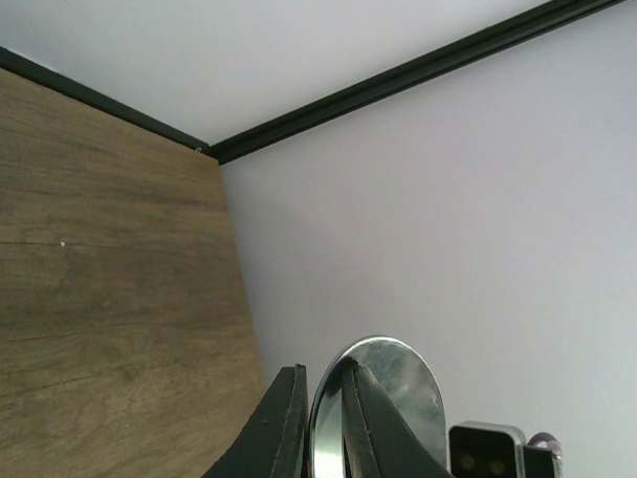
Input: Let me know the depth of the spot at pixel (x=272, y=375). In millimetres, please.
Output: approx. 689 mm
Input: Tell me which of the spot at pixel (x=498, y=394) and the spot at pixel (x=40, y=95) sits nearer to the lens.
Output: the spot at pixel (x=40, y=95)
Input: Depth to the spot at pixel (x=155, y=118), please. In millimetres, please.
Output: approx. 609 mm
